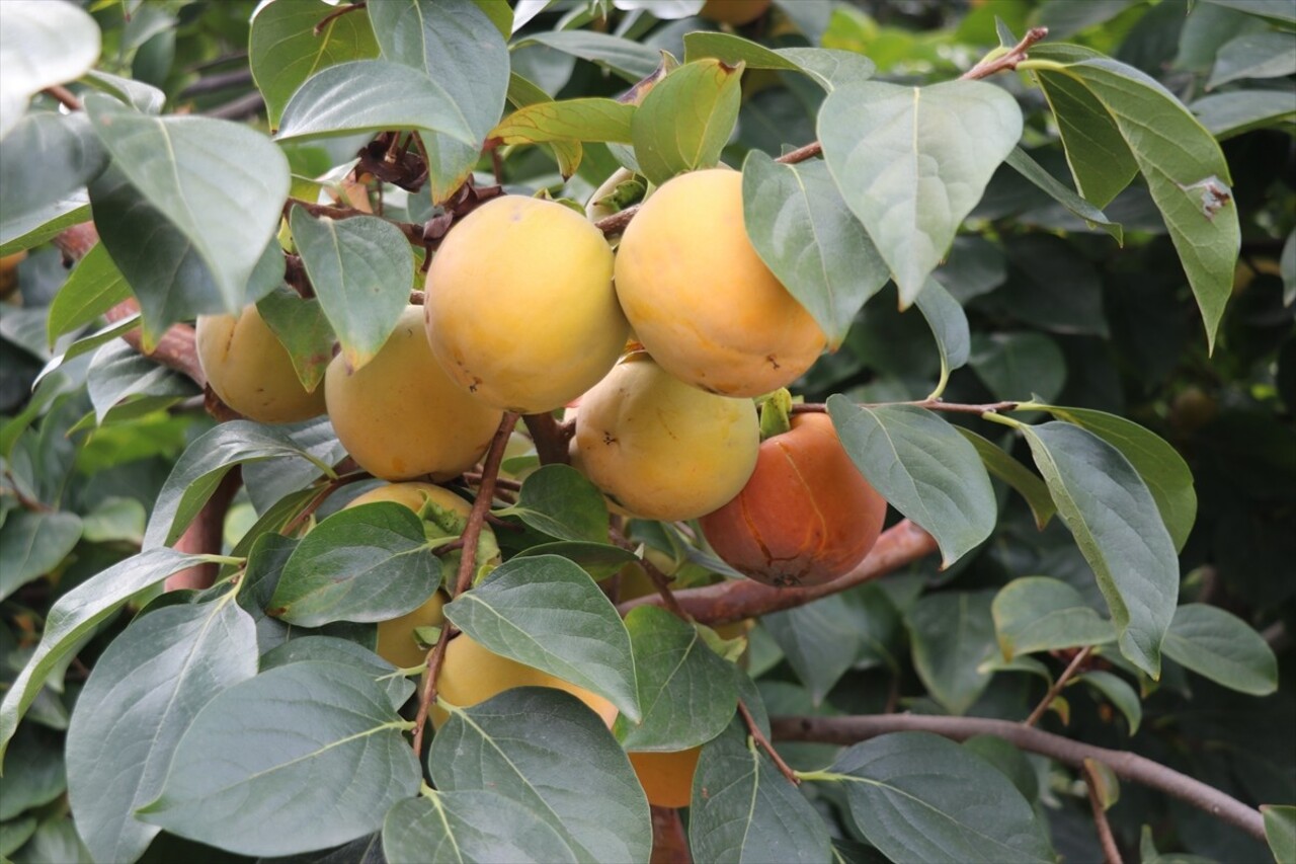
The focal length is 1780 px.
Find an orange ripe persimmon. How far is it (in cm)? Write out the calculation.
Position in the image: (799, 509)
Endpoints: (740, 571), (849, 457)
Size in pixels = sqrt((849 - 740)^2 + (571 - 457)^2) = 158 px
Actual size: about 5.9 cm
Distance = focal length * actual size / size in pixels = 1780 * 5.9 / 158 = 66.5 cm
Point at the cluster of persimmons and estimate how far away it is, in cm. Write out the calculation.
Position in the image: (612, 380)
Endpoints: (203, 338), (882, 499)
Size in pixels = sqrt((882 - 203)^2 + (499 - 338)^2) = 698 px
Actual size: about 24.2 cm
Distance = focal length * actual size / size in pixels = 1780 * 24.2 / 698 = 61.7 cm
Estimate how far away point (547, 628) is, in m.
0.545
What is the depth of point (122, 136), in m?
0.476
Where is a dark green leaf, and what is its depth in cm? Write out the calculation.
Position in the image: (295, 756)
Endpoints: (137, 812), (408, 724)
Size in pixels = sqrt((408 - 137)^2 + (812 - 724)^2) = 285 px
Actual size: about 8.2 cm
Distance = focal length * actual size / size in pixels = 1780 * 8.2 / 285 = 51.2 cm
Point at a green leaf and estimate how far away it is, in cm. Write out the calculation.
Position in the image: (1171, 171)
Endpoints: (1105, 57), (1231, 291)
Size in pixels = sqrt((1231 - 1105)^2 + (291 - 57)^2) = 266 px
Actual size: about 8.3 cm
Distance = focal length * actual size / size in pixels = 1780 * 8.3 / 266 = 55.5 cm
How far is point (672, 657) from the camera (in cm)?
63.7
